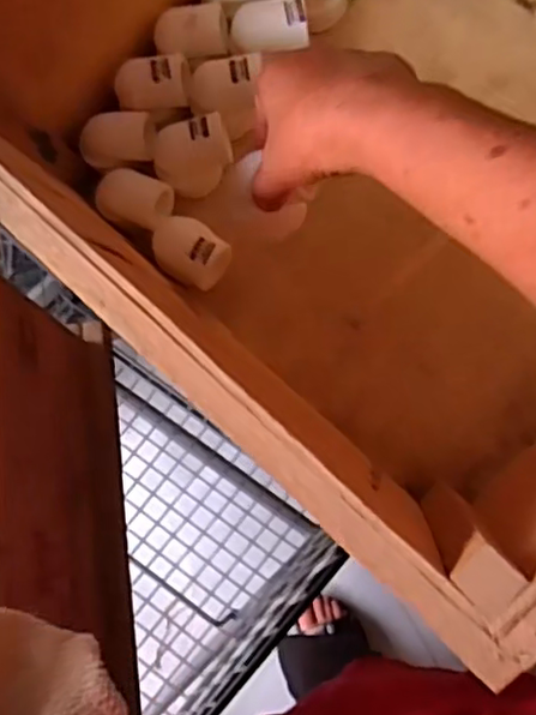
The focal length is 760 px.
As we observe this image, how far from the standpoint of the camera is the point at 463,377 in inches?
20.87

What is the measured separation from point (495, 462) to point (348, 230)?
18.6cm

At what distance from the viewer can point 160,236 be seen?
518mm

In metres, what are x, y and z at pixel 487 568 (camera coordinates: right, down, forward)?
(0.081, 0.078, 0.285)

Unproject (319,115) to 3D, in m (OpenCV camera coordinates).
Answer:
(0.022, -0.104, 0.329)

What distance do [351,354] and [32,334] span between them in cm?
22.8

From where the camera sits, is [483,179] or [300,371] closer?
[483,179]

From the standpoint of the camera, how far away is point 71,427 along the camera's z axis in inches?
18.70

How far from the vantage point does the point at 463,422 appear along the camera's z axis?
53.0 centimetres

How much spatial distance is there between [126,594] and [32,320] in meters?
0.221

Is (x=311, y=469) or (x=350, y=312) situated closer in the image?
(x=311, y=469)

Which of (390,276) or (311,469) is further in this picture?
(390,276)

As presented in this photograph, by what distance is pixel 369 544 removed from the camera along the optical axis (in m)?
0.292

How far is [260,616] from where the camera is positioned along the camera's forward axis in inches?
21.22

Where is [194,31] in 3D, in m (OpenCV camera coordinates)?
(-0.052, -0.229, 0.533)

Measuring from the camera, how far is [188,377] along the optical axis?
0.310 m

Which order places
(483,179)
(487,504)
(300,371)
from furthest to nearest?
1. (300,371)
2. (487,504)
3. (483,179)

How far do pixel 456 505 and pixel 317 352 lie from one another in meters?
0.142

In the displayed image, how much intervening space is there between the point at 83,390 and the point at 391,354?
216 millimetres

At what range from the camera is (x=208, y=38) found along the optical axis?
537 mm

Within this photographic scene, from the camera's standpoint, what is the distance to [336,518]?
0.969 feet

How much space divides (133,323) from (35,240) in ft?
0.191

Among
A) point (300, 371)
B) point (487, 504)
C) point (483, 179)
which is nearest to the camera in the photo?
point (483, 179)
